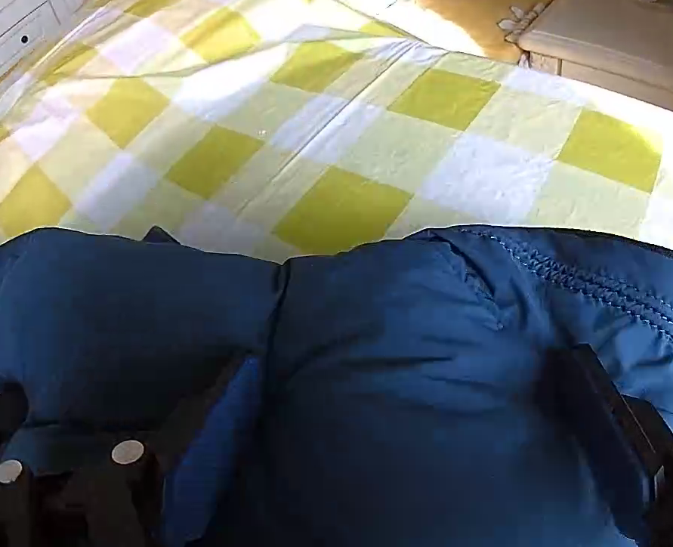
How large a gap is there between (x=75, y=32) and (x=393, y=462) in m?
0.529

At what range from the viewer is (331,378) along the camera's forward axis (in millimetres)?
113

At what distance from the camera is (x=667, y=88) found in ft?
1.540

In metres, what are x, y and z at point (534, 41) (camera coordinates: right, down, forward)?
(0.276, -0.337, 0.570)

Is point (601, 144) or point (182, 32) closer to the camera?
point (601, 144)

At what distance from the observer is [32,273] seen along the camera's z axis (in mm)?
127

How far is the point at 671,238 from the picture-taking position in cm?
18.4

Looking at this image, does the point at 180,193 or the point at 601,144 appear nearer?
the point at 601,144

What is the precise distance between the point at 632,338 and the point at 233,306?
11.2 cm

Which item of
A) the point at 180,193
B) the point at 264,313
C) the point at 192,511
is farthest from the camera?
the point at 180,193

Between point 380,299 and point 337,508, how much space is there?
55mm

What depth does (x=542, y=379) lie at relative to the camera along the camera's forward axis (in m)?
0.108

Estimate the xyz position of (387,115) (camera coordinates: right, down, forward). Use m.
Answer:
(0.030, -0.100, 0.284)

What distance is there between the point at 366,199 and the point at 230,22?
0.831ft

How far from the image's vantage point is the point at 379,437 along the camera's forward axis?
101mm

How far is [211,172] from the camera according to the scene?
0.294 metres

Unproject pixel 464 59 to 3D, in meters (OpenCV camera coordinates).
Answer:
(0.089, -0.156, 0.305)

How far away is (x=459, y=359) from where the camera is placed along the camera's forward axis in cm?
11.1

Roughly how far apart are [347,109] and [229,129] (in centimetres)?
8.7

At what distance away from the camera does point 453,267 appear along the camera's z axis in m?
0.126

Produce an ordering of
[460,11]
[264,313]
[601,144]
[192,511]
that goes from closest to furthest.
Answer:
[192,511], [264,313], [601,144], [460,11]

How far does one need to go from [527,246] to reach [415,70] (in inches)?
8.96

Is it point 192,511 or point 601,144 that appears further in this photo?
point 601,144
